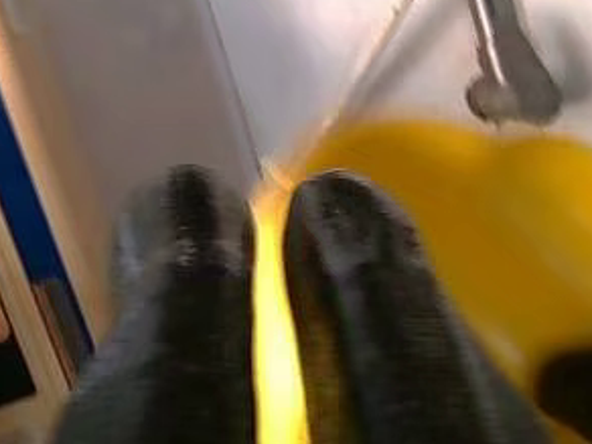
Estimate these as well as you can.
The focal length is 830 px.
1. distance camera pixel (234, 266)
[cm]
It's about 7.7 cm away.
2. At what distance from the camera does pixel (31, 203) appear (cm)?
Pixel (31, 203) sits about 37.5 cm away.
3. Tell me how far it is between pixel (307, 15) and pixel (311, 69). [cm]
roughly 3.6 cm
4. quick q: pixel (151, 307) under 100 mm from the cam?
yep
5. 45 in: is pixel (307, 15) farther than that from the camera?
nope
